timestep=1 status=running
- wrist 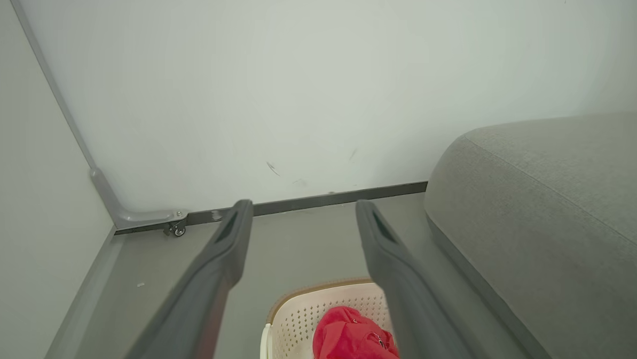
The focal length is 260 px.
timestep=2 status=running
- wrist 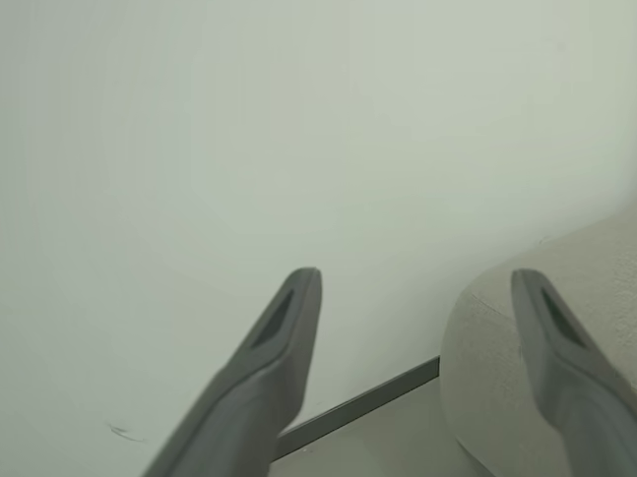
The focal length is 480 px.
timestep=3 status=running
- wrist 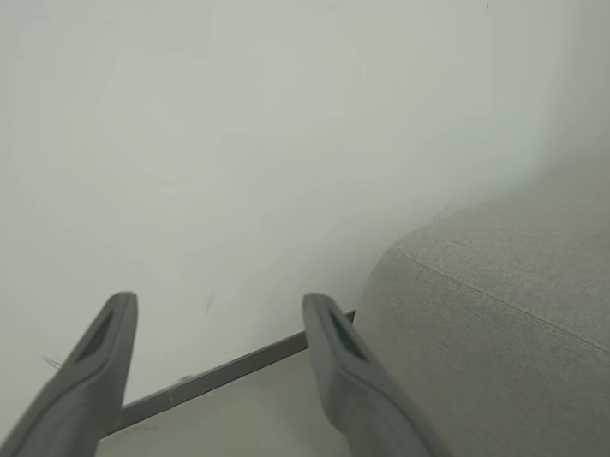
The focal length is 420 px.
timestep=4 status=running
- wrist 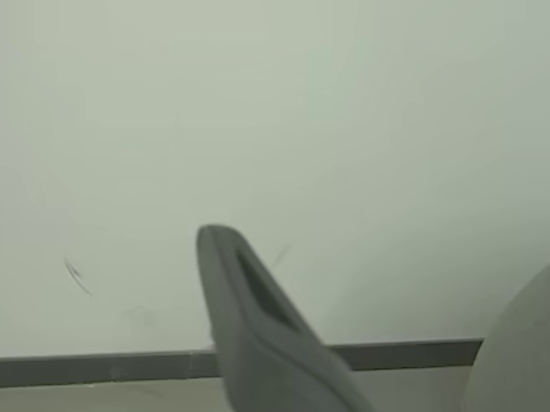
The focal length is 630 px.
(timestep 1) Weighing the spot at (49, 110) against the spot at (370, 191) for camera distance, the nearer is the spot at (49, 110).
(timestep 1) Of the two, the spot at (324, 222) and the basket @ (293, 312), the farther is the spot at (324, 222).
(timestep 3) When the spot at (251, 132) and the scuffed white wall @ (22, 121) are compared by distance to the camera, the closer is the scuffed white wall @ (22, 121).
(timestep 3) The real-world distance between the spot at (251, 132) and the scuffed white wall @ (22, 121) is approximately 32.6 cm.
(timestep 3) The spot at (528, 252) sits 50.3 cm from the camera.
